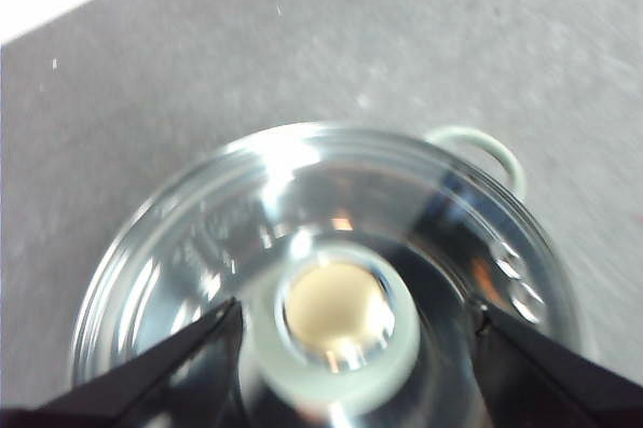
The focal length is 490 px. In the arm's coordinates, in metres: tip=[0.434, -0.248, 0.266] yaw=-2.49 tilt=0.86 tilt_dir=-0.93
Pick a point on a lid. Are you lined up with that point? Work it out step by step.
Lid: at (368, 293)
Going straight down, the gripper lands at: (352, 355)
Gap right in the image ≈ 0.006 m
Gap up in the image ≈ 0.023 m
Image right, in the arm's axes = (cos(yaw), sin(yaw)) = (cos(-2.49), sin(-2.49)) = (-0.795, -0.606)
Image up, in the arm's axes = (-sin(yaw), cos(yaw)) = (0.606, -0.795)
Move = gap right × image right + gap up × image up = 0.006 × (-0.795, -0.606) + 0.023 × (0.606, -0.795) = (0.009, -0.022) m
Goal = tip + move = (0.434, -0.248) + (0.009, -0.022) = (0.443, -0.270) m
Distance to move = √(0.009² + (-0.022)²) = 0.024 m
Lined up (within 0.02 m)? 0.024 ≥ 0.02, so no
